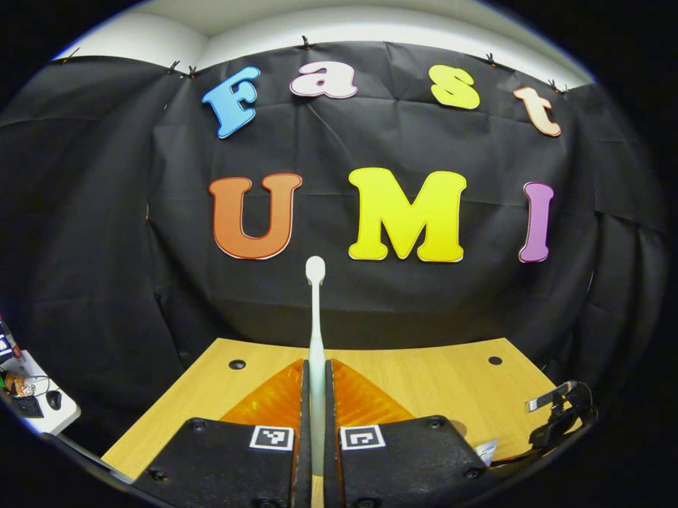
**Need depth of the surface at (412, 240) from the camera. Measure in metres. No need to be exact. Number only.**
0.66

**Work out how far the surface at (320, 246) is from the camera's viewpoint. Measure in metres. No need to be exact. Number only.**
0.69

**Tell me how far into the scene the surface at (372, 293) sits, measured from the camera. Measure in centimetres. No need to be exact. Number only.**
68

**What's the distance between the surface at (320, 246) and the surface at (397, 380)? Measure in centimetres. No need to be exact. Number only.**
48

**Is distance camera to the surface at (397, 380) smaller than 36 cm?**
no

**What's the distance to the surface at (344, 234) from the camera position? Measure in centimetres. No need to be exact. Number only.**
68

